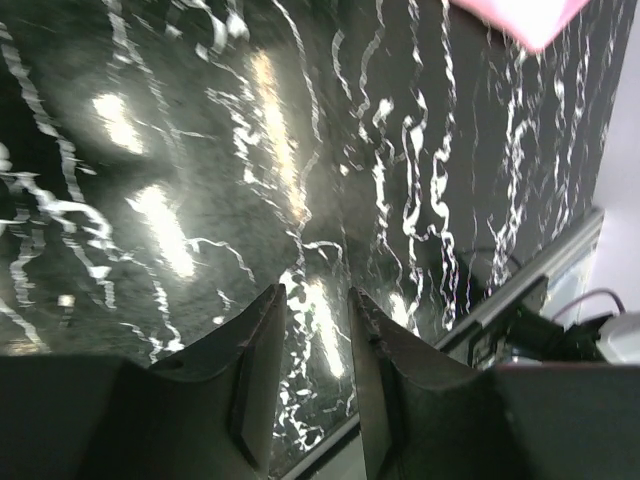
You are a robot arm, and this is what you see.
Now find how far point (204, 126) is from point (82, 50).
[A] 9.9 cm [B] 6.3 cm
[B] 6.3 cm

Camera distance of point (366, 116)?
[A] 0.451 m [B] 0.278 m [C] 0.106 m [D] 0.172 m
[B] 0.278 m

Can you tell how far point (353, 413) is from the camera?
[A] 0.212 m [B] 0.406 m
[B] 0.406 m

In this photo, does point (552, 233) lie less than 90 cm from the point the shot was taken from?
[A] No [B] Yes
[B] Yes

